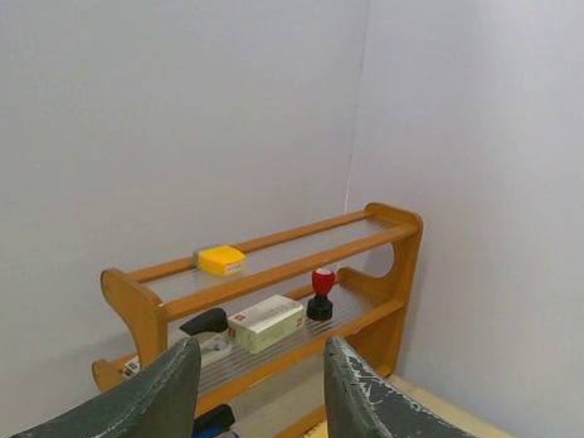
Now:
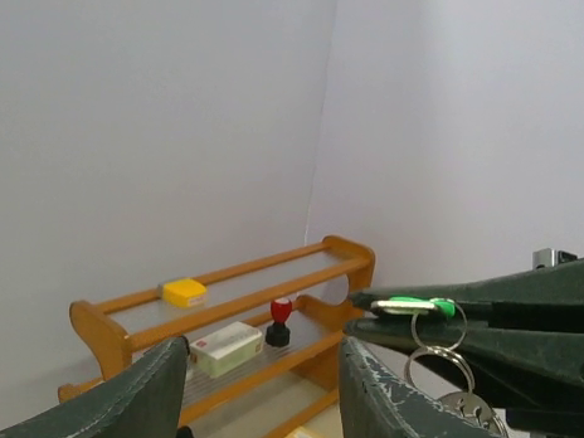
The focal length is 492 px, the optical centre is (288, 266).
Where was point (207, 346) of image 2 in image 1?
[245, 320]
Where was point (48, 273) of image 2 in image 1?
[78, 243]
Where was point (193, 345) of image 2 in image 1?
[231, 320]
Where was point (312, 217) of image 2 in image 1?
[352, 185]
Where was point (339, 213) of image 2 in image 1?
[381, 179]
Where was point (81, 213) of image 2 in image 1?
[110, 178]
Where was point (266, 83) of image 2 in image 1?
[301, 38]
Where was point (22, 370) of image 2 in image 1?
[54, 346]
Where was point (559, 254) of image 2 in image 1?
moved
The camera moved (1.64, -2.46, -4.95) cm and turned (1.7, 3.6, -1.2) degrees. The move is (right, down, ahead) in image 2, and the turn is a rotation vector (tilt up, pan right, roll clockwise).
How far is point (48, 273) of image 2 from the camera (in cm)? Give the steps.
Match in image 1: (78, 243)
Lens distortion: small
Without the rotation = (78, 243) rotated by (-1.7, -3.6, 1.2) degrees = (41, 252)
Parallax in y = 252 − 273 = -21 px
Pixels from centre = 252 − 266 = -14 px
Depth = (focal length × move down − pixels from centre × move ahead) ÷ parallax = (492 × (-2.46) − (-14) × (-4.95)) ÷ (-21) = (-1210.32 − 69.3) ÷ (-21) = -1279.62 ÷ (-21) = 60.9 cm
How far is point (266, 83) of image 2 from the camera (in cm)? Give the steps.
Match in image 1: (301, 38)
Lens distortion: small
Without the rotation = (301, 38) rotated by (-1.7, -3.6, 1.2) degrees = (275, 55)
Parallax in y = 55 − 83 = -28 px
Pixels from centre = 55 − 266 = -211 px
Depth = (focal length × move down − pixels from centre × move ahead) ÷ parallax = (492 × (-2.46) − (-211) × (-4.95)) ÷ (-28) = (-1210.32 − 1044.45) ÷ (-28) = -2254.77 ÷ (-28) = 80.5 cm
